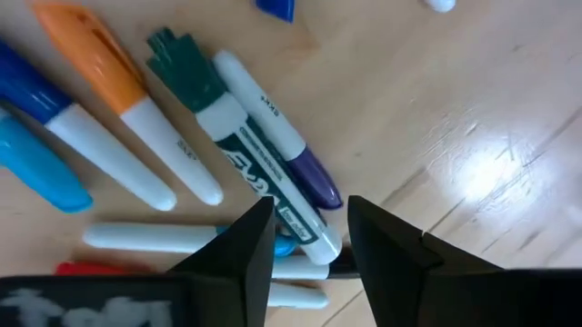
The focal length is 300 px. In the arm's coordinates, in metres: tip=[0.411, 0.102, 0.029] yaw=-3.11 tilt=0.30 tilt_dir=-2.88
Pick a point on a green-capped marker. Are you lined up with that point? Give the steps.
Green-capped marker: at (245, 163)
Spot straight below the gripper: (300, 191)
Gap right in the image ≈ -0.024 m
Gap up in the image ≈ 0.016 m
Image right, in the arm's axes = (cos(yaw), sin(yaw)) = (cos(-3.11), sin(-3.11)) = (-1.000, -0.032)
Image up, in the arm's axes = (-sin(yaw), cos(yaw)) = (0.032, -1.000)
Move = gap right × image right + gap up × image up = -0.024 × (-1.000, -0.032) + 0.016 × (0.032, -1.000) = (0.025, -0.015) m
Goal = tip + move = (0.411, 0.102) + (0.025, -0.015) = (0.436, 0.087) m
Length of the move = √(0.025² + (-0.015)²) = 0.029 m
Lined up (within 0.02 m)? 0.029 ≥ 0.02, so no
